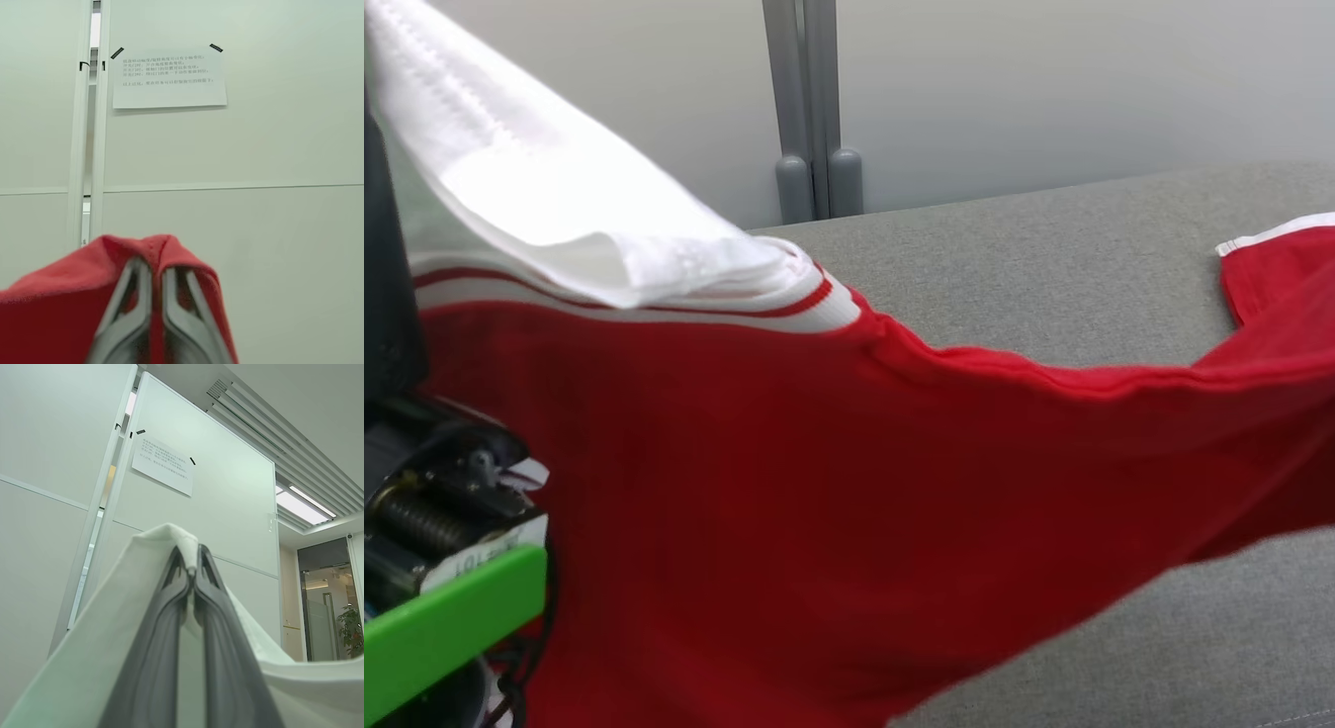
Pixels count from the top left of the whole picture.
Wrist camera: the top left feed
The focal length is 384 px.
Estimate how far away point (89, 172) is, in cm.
99.6
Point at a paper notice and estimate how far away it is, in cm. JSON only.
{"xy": [168, 79], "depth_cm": 106.6}
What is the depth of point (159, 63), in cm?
108.7
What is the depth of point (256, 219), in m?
0.907
